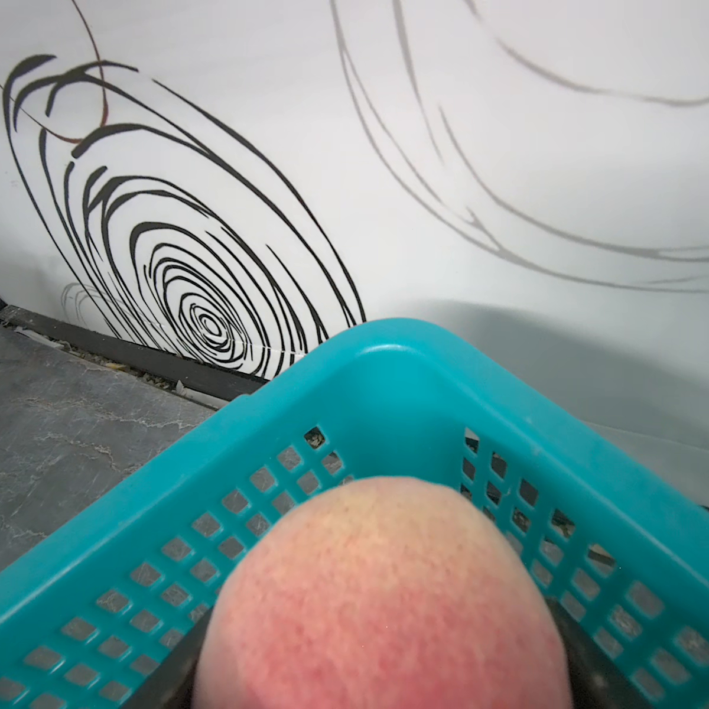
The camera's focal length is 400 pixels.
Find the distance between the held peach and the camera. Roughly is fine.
It's 6 centimeters away.
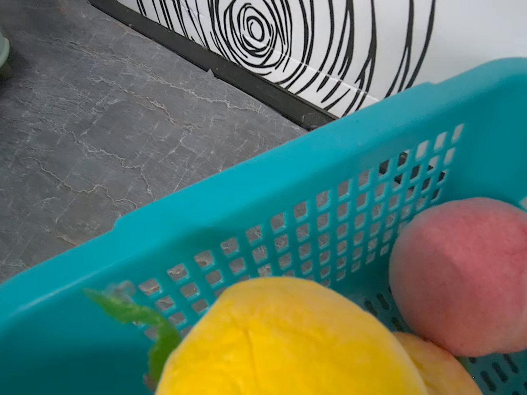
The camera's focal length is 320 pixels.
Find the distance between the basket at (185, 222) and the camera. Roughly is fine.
It's 11 centimeters away.
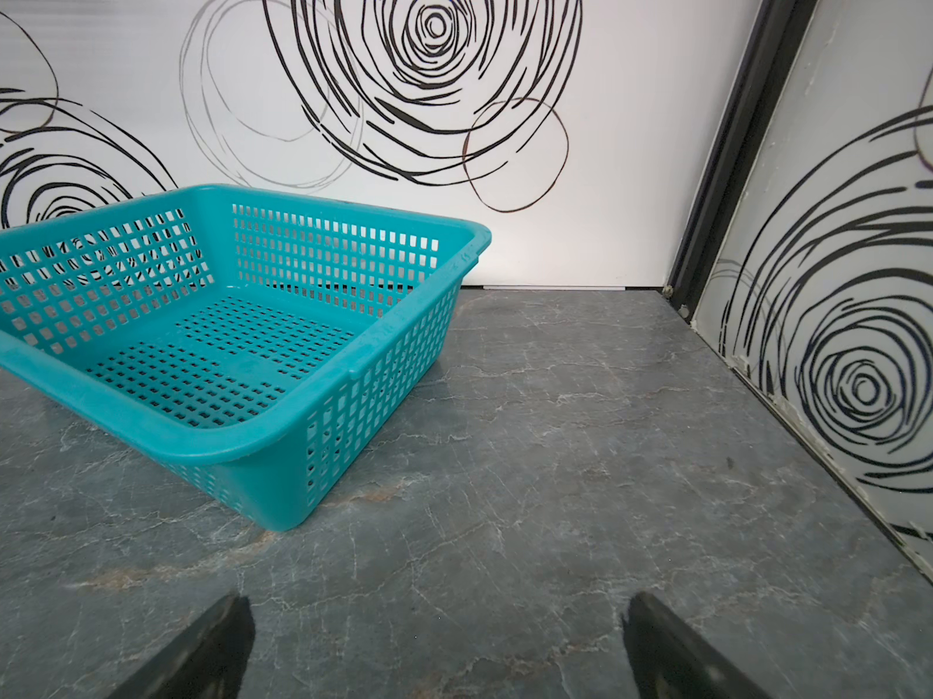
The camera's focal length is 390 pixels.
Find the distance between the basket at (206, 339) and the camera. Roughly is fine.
It's 37 centimeters away.
